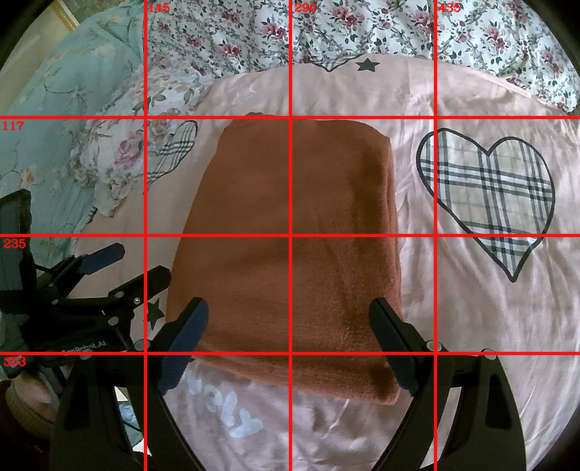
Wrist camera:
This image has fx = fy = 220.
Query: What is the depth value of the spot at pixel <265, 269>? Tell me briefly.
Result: Roughly 19.3 centimeters from the viewpoint.
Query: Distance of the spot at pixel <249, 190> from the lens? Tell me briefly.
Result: 23.2 centimeters, roughly.
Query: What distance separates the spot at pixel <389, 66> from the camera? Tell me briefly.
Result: Roughly 26.2 centimeters.
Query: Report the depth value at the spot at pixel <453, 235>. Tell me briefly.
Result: Somewhere near 17.7 centimeters.
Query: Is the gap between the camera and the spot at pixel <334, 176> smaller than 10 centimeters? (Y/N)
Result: N
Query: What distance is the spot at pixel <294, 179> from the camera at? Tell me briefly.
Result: Somewhere near 22.2 centimeters.
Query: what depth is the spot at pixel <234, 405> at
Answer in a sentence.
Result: It's about 17.2 centimeters away.
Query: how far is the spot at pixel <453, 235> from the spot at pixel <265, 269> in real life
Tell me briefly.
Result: Around 18.8 centimeters.
